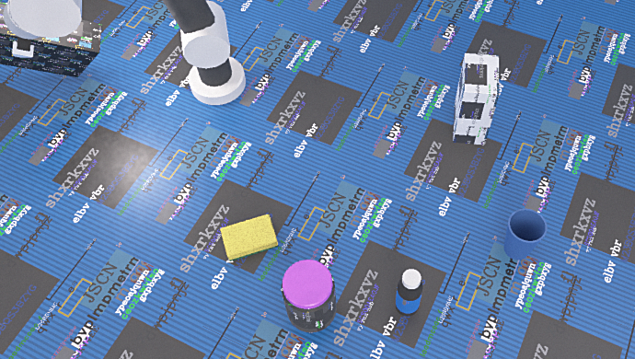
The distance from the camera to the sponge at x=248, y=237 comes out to 1.2 m.
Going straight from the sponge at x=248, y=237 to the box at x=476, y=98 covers 0.5 m.
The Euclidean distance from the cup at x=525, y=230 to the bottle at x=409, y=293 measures 0.3 m.
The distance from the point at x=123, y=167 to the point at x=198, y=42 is 0.3 m.
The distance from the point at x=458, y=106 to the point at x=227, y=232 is 0.5 m.
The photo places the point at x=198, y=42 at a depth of 1.3 m.
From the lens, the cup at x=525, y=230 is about 1.2 m away.
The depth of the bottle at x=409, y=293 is 1.1 m.
